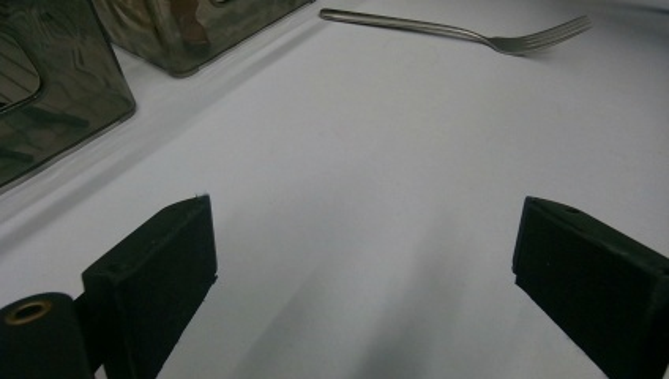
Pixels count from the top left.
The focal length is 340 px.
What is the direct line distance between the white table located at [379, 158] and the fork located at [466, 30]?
It's about 15.5 cm.
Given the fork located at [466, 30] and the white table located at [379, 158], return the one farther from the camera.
The fork, by depth.
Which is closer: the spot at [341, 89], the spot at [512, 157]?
Pretty sure it's the spot at [512, 157].
